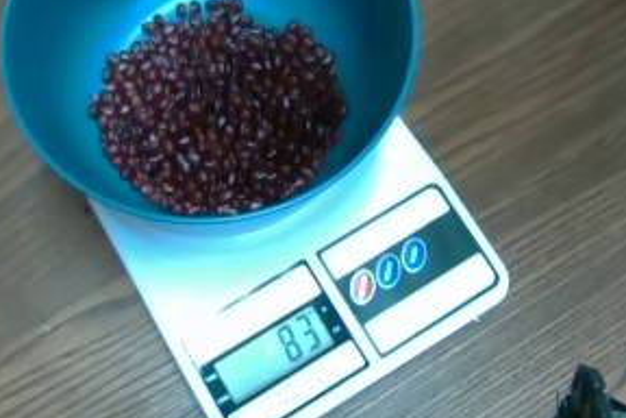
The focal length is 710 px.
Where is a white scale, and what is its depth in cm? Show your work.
Position in the image: (303, 299)
Edges: (163, 336), (445, 179)
Apparent span = √((445 − 163)² + (336 − 179)²) = 323 px
Physical span ≈ 15.1 cm
Depth = focal length × physical span ÷ apparent span = 710 × 15.1 ÷ 323 = 33.2 cm
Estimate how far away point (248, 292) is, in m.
0.33
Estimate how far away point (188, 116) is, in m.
0.32
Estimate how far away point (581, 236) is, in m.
0.35
